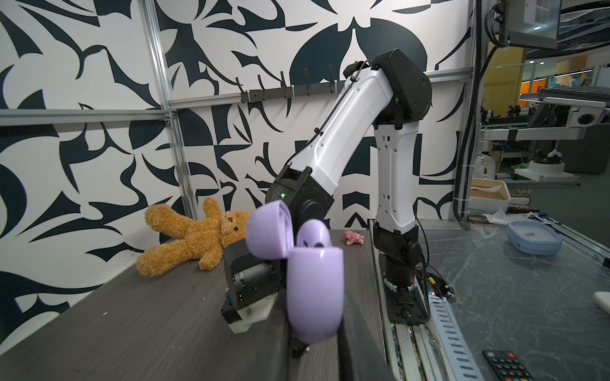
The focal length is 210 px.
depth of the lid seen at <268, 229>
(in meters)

It's roughly 0.075 m from the lens.

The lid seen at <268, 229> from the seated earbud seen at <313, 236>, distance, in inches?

That's roughly 0.6 in.

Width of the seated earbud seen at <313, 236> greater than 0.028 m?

nope

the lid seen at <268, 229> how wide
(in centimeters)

Around 1.7 cm across.

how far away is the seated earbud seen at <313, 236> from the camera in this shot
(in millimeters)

Close to 73 mm.

